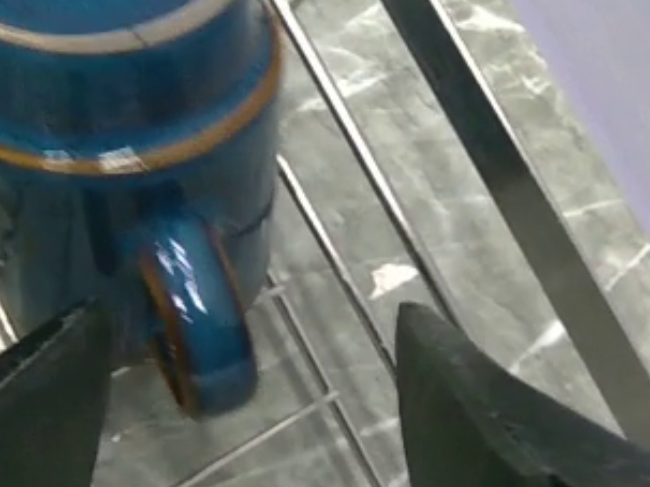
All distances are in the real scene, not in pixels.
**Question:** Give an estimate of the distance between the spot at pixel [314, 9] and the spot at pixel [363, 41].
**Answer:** Straight line: 1.9 centimetres.

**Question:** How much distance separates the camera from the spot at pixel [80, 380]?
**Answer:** About 12.8 centimetres.

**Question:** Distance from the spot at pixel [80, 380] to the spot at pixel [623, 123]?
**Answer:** Best guess: 21.4 centimetres.

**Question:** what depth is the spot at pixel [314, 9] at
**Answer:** The spot at pixel [314, 9] sits about 26.5 centimetres away.

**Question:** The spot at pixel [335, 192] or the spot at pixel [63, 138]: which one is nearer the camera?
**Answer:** The spot at pixel [63, 138] is the nearer one.

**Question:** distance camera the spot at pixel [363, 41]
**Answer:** Estimated at 26.8 centimetres.

